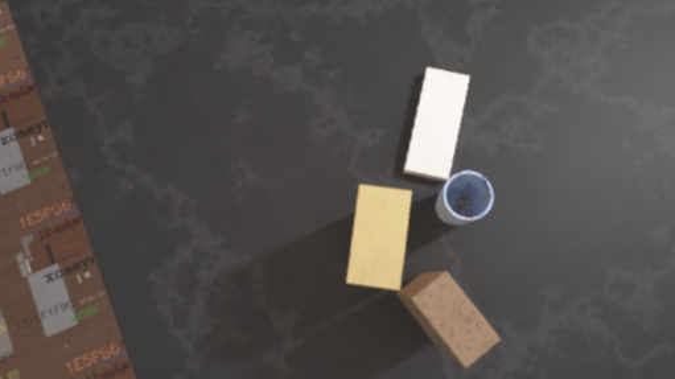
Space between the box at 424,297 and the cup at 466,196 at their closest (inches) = 2
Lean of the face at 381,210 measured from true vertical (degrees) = 90
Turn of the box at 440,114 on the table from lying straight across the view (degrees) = 77
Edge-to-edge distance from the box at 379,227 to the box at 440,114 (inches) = 2
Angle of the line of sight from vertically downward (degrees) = 11
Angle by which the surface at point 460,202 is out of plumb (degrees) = 89
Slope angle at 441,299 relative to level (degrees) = 0
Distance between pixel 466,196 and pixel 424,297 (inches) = 7
